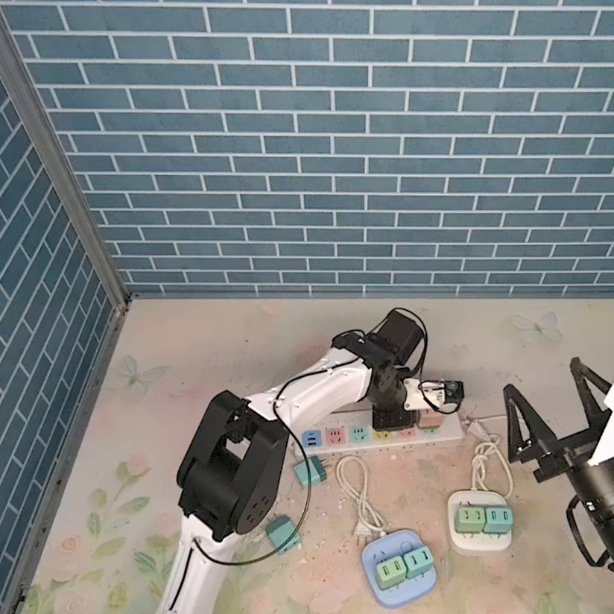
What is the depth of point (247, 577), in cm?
84.9
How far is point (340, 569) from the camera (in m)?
0.859
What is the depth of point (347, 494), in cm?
93.6
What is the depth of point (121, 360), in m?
1.126
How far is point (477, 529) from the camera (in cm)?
85.0
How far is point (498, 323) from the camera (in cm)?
118.9
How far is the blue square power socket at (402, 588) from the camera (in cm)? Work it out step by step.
Opposite edges: (367, 591), (437, 584)
Actual span ≈ 10.5 cm
Apparent span = sqrt((437 - 367)^2 + (591 - 584)^2) = 70 px
Focal length ≈ 550 px
Distance = focal length * actual span / apparent span = 550 * 10.5 / 70 = 82.5 cm
